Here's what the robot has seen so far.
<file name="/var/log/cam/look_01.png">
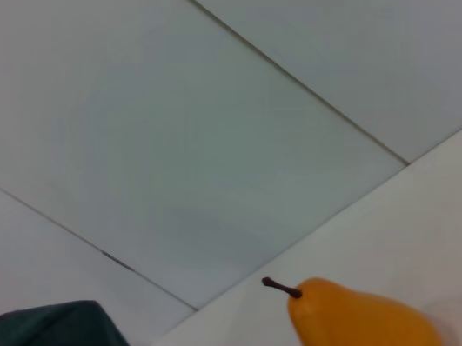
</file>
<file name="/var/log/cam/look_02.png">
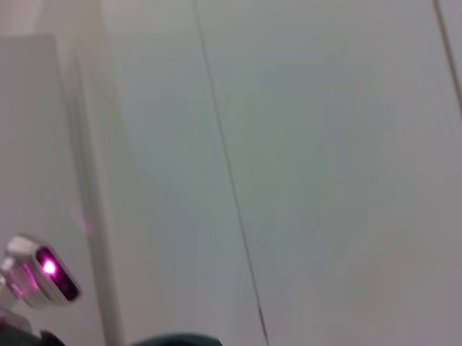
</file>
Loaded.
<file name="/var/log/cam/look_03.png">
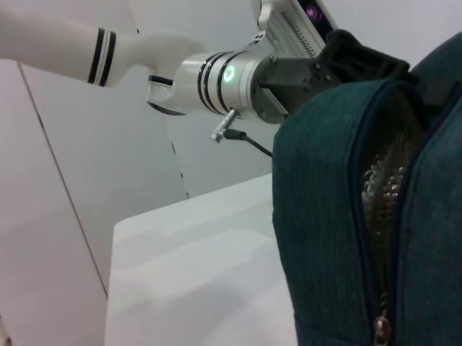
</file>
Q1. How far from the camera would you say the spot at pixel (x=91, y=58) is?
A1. approx. 418 mm

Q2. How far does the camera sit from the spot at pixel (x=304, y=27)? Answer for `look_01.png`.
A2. approx. 381 mm

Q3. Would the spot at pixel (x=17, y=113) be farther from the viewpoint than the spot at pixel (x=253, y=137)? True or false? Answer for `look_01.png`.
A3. true

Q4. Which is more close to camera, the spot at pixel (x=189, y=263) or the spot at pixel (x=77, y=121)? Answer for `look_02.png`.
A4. the spot at pixel (x=189, y=263)

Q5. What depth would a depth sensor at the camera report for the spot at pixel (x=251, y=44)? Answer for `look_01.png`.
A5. approx. 402 mm

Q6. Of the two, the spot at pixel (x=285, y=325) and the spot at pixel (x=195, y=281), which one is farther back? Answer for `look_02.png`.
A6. the spot at pixel (x=195, y=281)

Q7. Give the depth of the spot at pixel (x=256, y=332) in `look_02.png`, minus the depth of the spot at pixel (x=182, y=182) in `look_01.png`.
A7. 162 mm

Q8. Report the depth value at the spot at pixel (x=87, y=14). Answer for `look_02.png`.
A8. approx. 1257 mm

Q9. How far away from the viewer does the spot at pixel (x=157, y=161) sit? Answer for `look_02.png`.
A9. approx. 931 mm

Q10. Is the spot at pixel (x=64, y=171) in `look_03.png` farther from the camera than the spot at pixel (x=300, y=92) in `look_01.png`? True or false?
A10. true

